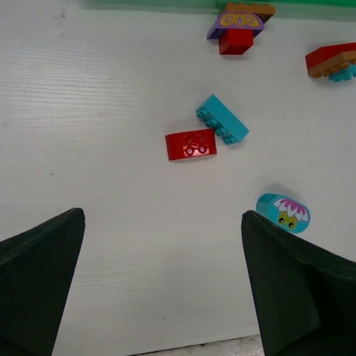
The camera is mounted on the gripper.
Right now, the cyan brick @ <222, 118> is 221 mm from the gripper tips.
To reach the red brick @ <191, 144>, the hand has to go right.
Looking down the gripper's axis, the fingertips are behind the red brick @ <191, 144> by 174 mm.
